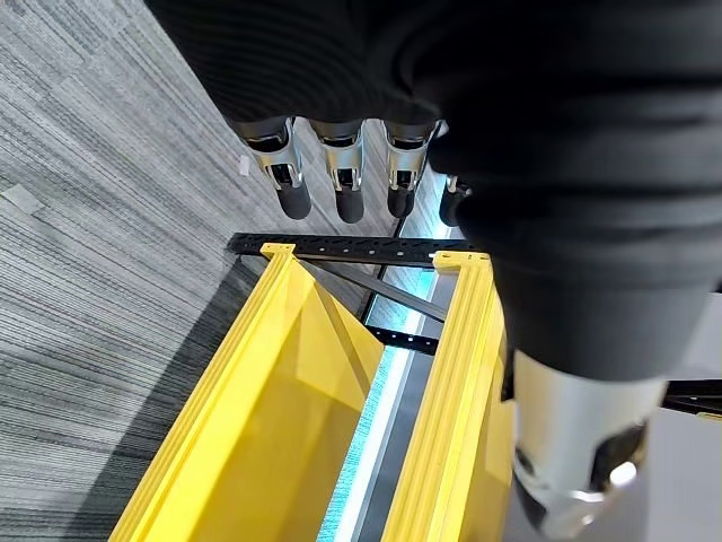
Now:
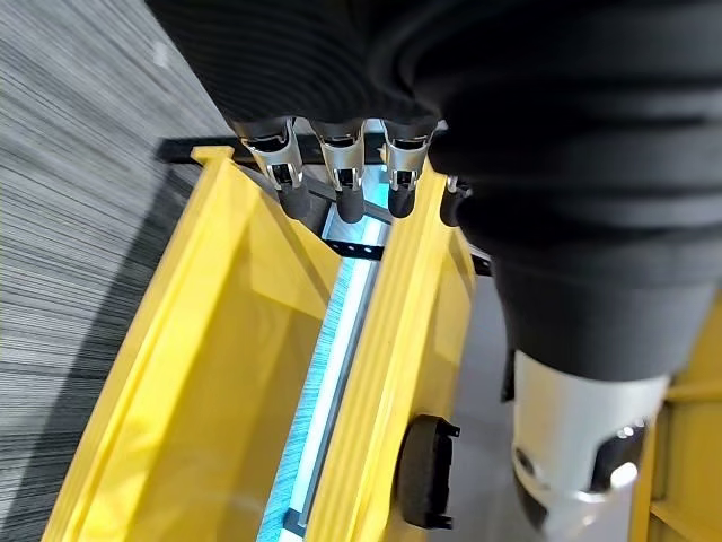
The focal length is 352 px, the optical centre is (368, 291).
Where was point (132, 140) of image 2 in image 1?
[211, 234]
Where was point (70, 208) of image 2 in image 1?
[149, 292]
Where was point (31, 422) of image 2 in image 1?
[70, 499]
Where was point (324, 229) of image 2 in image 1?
[368, 316]
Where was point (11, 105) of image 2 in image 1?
[118, 205]
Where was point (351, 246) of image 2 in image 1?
[393, 334]
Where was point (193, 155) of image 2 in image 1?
[262, 250]
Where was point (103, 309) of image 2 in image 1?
[158, 387]
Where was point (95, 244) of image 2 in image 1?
[163, 324]
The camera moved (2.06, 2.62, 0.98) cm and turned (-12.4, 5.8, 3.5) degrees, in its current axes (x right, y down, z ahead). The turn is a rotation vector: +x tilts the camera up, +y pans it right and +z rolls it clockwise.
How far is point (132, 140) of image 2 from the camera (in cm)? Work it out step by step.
Same point in image 1: (211, 234)
Lens distortion: small
Without the rotation = (211, 234) rotated by (12.4, -5.8, -3.5) degrees = (149, 158)
Disparity in y = 158 - 140 = 18 px
Pixels from centre = 158 - 291 = -133 px
Depth = (focal length · move down - pixels from centre · move ahead) / disparity = (352 · 2.62 - (-133) · 0.98) / 18 = (922.24 - (-130.34)) / 18 = 1052.58 / 18 = 58.5 cm
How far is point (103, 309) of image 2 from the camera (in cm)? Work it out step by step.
Same point in image 1: (158, 387)
Lens distortion: small
Without the rotation = (158, 387) rotated by (12.4, -5.8, -3.5) degrees = (120, 326)
Disparity in x = 120 - 103 = 17 px
Pixels from centre = 120 - 368 = -248 px
Depth = (focal length · move right - pixels from centre · move ahead) / disparity = (352 · 2.06 - (-248) · 0.98) / 17 = (725.12 - (-243.04)) / 17 = 968.16 / 17 = 57.0 cm
